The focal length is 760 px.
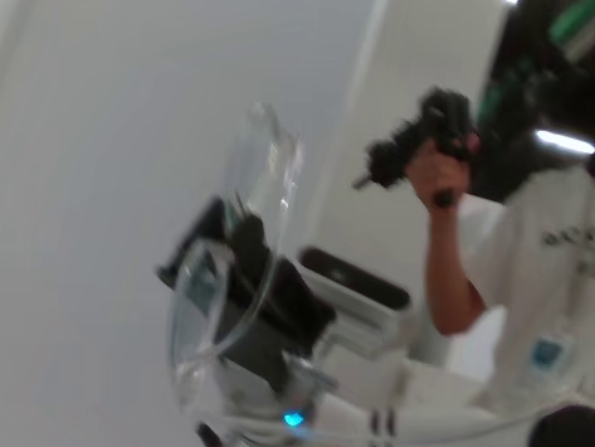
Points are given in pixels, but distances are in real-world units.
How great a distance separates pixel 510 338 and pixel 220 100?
57.9cm

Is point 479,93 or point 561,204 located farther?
point 479,93

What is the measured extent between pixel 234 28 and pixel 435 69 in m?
1.20

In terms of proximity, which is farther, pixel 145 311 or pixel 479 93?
pixel 479 93

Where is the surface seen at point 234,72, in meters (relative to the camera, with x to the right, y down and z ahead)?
(-0.072, -0.174, 0.881)

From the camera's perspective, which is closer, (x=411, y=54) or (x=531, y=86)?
(x=531, y=86)

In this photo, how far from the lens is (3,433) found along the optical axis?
0.82 meters

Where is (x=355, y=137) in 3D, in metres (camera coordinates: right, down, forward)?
(0.148, -0.219, 1.956)

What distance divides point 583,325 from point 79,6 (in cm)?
77.5

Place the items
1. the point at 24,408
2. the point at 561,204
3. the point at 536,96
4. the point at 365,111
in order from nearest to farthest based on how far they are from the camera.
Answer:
the point at 24,408 → the point at 561,204 → the point at 536,96 → the point at 365,111

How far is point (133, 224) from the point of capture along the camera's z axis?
0.85 metres

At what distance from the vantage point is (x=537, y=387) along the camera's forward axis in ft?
3.55

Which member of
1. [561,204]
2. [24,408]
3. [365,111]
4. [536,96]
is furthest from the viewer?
[365,111]

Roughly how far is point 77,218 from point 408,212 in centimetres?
119.7

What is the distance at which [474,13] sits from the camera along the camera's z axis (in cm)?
201.8

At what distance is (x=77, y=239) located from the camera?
0.84 metres

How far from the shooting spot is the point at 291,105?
2.889 feet

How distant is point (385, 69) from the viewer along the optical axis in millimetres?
1985

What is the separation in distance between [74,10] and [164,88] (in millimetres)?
136

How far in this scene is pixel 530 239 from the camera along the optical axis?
1176 mm

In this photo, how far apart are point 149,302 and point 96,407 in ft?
0.41

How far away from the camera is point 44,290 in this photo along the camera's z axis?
83.5cm

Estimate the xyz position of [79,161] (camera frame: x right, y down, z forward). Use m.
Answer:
(-0.242, -0.069, 0.855)
